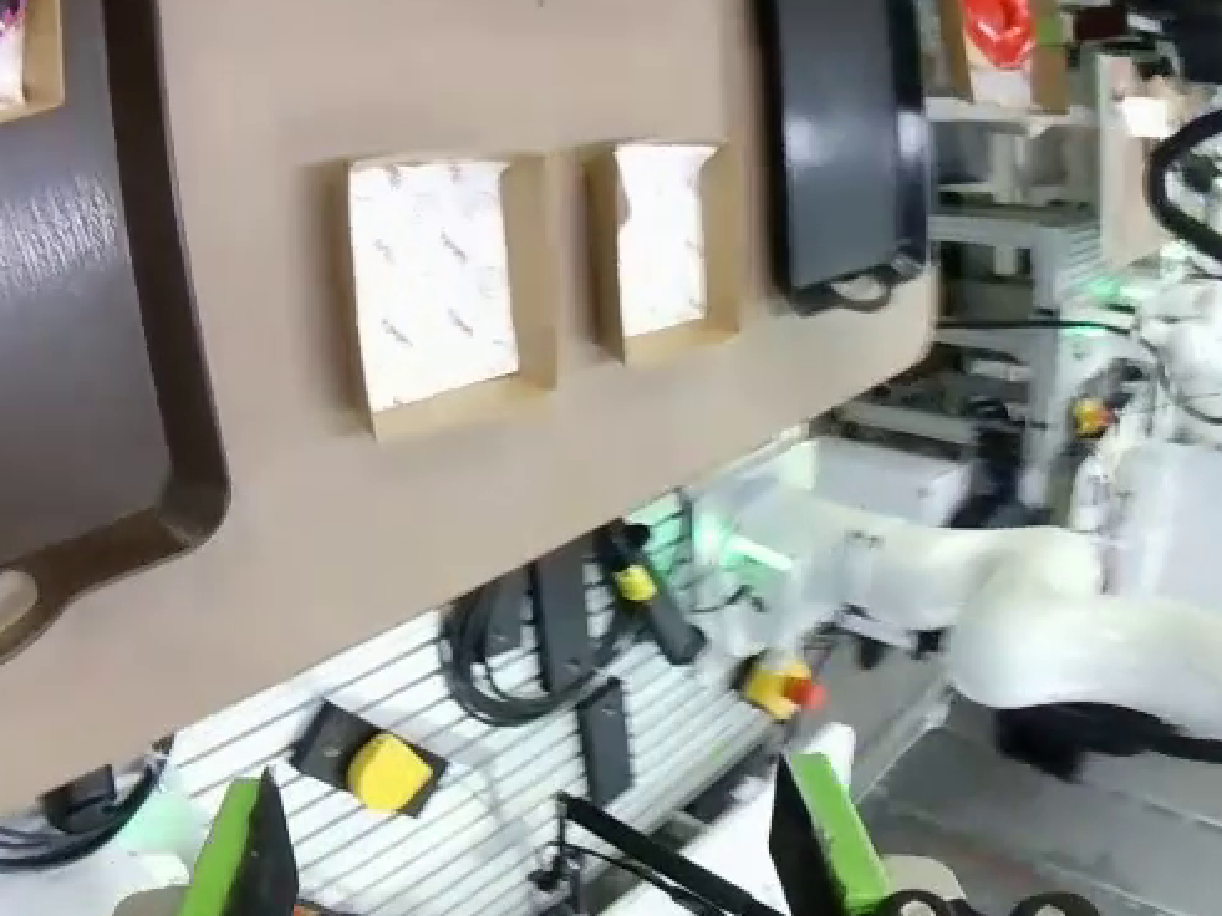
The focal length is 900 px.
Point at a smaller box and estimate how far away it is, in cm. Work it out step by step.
Position in the image: (665, 205)
Edges: (661, 141), (675, 355)
Size in the image = √((675 − 661)² + (355 − 141)²) = 214 px
Real size ≈ 14.8 cm
Depth = focal length × real size ÷ size in the image = 900 × 14.8 ÷ 214 = 62.2 cm
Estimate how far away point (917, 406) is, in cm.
249.5
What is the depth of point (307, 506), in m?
0.467
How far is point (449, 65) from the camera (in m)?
0.460
